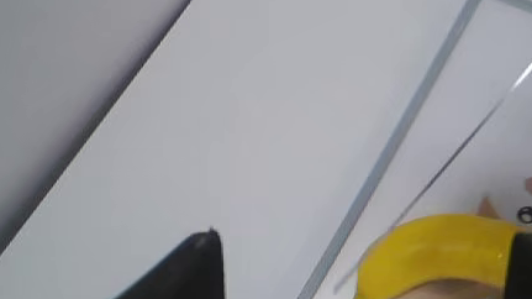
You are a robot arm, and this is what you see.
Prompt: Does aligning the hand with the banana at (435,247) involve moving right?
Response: Yes

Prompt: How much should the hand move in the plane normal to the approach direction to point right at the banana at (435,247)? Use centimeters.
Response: 4 centimeters to the right, 10 centimeters down

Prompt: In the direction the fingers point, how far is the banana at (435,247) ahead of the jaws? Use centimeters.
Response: 17 centimeters

